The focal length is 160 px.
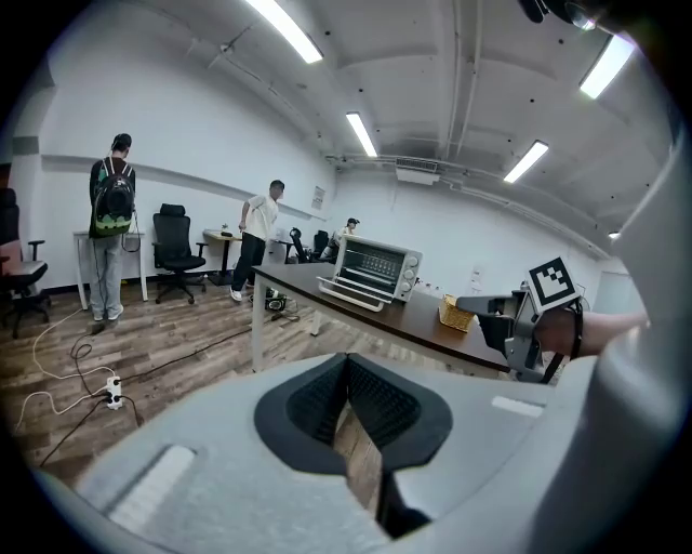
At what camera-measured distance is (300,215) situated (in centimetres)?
372.0

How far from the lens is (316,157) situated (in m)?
3.412

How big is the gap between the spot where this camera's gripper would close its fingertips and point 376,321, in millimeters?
452

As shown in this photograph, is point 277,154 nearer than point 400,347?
No

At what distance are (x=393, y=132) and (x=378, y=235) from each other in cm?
243.8

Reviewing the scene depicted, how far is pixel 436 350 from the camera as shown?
1.530 ft

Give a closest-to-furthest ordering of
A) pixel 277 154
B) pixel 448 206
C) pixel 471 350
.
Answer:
pixel 471 350, pixel 277 154, pixel 448 206

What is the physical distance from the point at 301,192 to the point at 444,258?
375.5 centimetres

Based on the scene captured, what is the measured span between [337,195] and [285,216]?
76.48 inches

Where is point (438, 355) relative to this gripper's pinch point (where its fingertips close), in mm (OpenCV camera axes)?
(301, 212, 359)

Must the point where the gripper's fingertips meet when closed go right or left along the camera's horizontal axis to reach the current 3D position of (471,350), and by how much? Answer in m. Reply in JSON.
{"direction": "right", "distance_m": 0.423}

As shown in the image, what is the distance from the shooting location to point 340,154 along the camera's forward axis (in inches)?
132.74

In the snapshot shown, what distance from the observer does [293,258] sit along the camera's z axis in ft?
11.890

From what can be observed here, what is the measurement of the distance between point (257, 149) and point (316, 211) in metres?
2.120

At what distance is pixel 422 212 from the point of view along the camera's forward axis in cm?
373.3

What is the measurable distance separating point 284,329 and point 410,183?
4.344 metres

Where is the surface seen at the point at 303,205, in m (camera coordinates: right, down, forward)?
(-1.000, -1.682, 3.633)

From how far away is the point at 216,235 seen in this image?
1.853 metres

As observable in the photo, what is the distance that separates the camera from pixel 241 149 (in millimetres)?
1930

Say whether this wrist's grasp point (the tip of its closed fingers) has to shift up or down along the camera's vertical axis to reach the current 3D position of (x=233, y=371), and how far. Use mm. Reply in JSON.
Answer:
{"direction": "down", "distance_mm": 612}

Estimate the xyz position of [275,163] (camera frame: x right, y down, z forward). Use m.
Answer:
(-1.313, -2.096, 2.568)

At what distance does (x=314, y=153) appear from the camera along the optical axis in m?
3.300

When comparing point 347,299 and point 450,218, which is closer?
point 347,299

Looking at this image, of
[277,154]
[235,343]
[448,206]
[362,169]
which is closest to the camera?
[235,343]

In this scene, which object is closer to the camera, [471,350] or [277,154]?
[471,350]

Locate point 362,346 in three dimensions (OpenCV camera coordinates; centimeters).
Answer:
(17.9, 73.6, 160.7)

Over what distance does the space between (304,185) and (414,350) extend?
393.9cm
